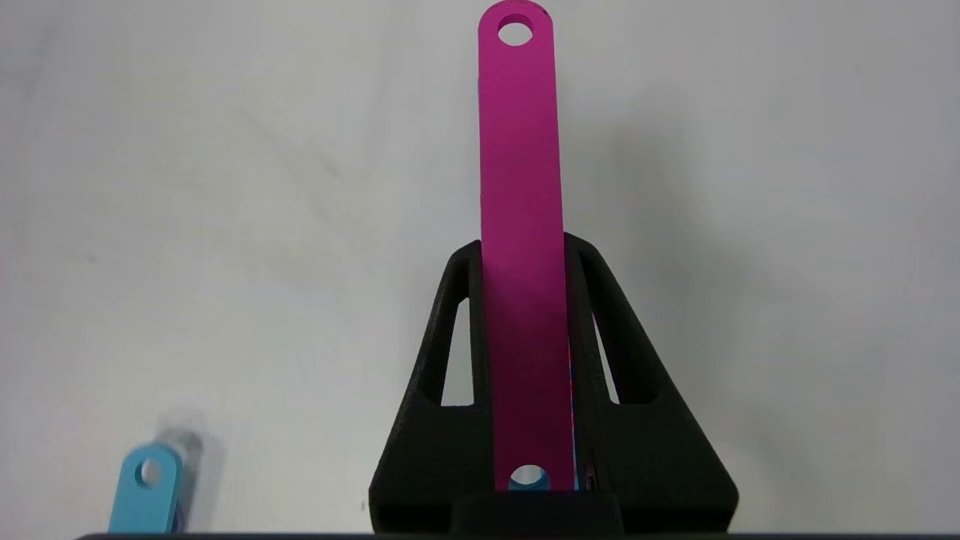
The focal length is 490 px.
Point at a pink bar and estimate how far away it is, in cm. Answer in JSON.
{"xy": [521, 203], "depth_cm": 12.2}
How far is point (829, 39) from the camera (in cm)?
20.3
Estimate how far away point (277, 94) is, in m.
0.204
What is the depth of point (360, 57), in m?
0.205
